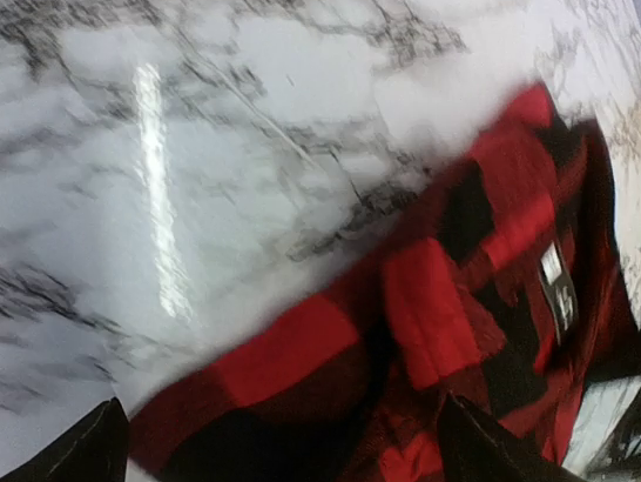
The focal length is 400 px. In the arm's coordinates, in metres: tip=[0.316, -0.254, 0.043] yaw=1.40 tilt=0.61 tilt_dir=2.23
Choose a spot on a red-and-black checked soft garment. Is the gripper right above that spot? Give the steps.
Red-and-black checked soft garment: pixel (323, 406)
Going straight down, the gripper lands at: (243, 387)
Offset right in the picture: about 0.025 m
Offset up in the picture: about -0.010 m
Picture right, in the arm's axes = (cos(yaw), sin(yaw)) = (cos(1.40), sin(1.40)) = (0.170, 0.985)
Picture up, in the arm's axes = (-sin(yaw), cos(yaw)) = (-0.985, 0.170)
Move = offset right * picture right + offset up * picture up = 0.025 * (0.170, 0.985) + (-0.010) * (-0.985, 0.170) = (0.014, 0.023) m
New position = tip + move = (0.316, -0.254) + (0.014, 0.023) = (0.330, -0.231) m
Distance to move = sqrt(0.014^2 + 0.023^2) = 0.027 m
Lined up (within 0.02 m)? 0.027 >= 0.02, so no
